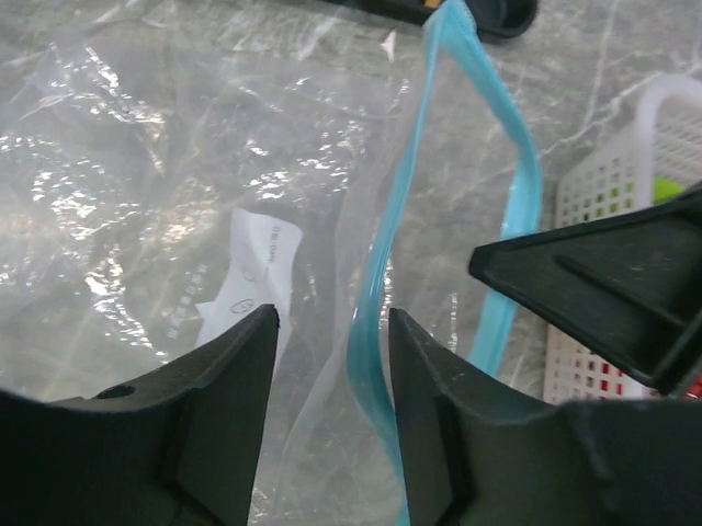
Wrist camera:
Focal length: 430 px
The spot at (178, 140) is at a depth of 10.3 inches.
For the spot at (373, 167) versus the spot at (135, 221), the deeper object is the spot at (373, 167).
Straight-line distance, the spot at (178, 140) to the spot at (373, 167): 5.1 inches.
